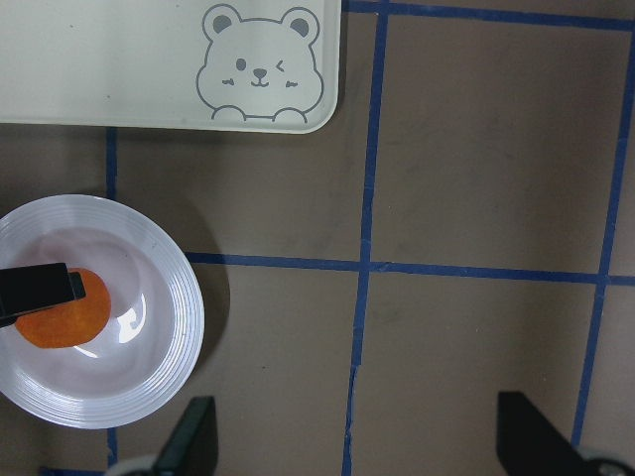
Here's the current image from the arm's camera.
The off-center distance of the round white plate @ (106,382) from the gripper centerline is 0.22 metres to the left.
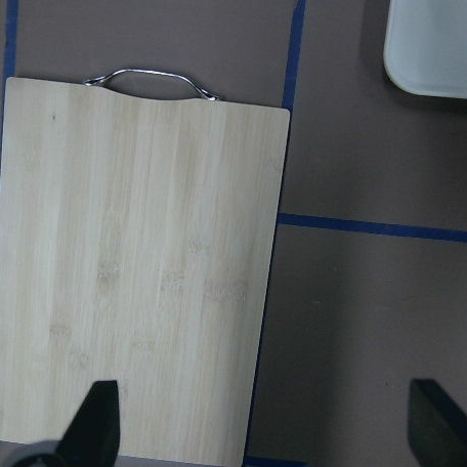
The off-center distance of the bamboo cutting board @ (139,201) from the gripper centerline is 0.09 metres to the left.
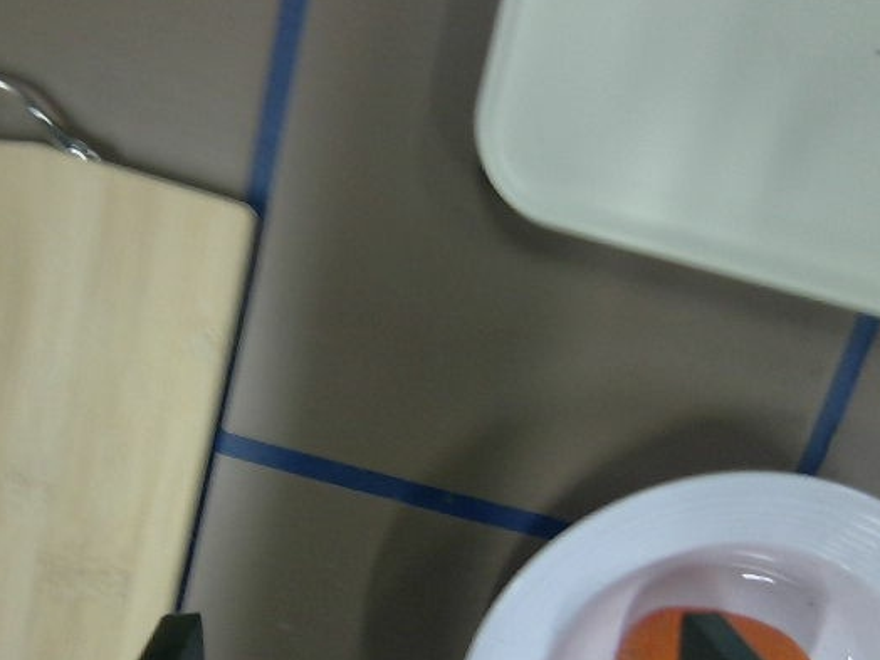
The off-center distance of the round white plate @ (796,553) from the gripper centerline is 0.17 metres to the right.
